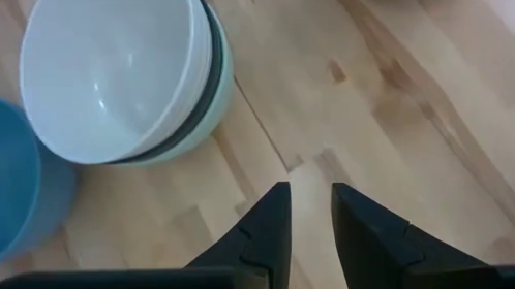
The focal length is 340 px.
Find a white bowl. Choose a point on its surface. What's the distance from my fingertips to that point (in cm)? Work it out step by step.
Where the fingertips would meet: pixel (320, 197), depth ≈ 10.9 cm
White bowl: pixel (115, 59), depth ≈ 26.4 cm
Ahead = object depth − fingertip depth = 26.4 − 10.9 = 15.5 cm
Right of the fingertips ≈ -14.6 cm
Down from the fingertips ≈ -8.2 cm
Total distance = √(ahead² + right² + down²) = √(15.5² + (-14.6)² + (-8.2)²) = 22.8 cm
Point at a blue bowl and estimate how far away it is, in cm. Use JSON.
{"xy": [16, 181], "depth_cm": 33.4}
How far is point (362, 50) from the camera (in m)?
0.297
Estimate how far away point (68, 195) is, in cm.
29.7
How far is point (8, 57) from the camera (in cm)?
37.8
